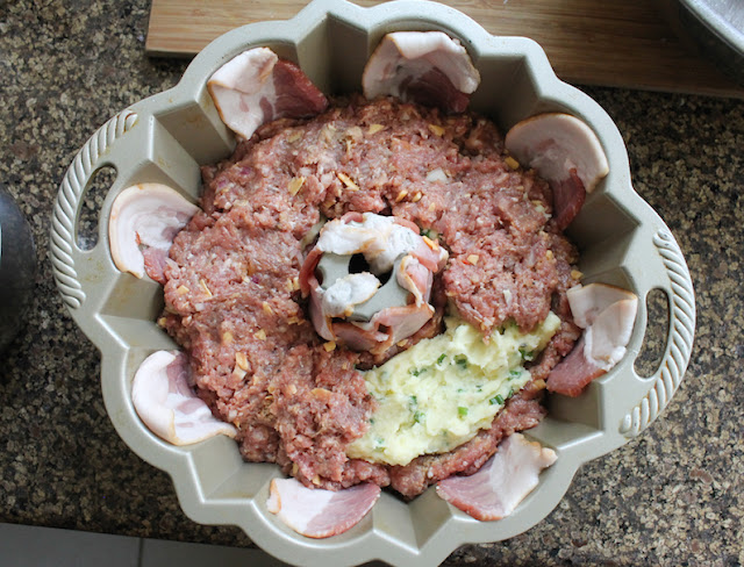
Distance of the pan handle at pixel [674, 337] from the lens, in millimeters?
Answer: 473
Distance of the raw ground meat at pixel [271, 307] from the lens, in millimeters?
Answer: 498
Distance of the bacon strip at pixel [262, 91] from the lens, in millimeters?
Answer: 507
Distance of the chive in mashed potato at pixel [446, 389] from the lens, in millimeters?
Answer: 499
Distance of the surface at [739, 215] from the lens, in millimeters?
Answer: 557
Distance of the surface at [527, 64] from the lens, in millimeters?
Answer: 484
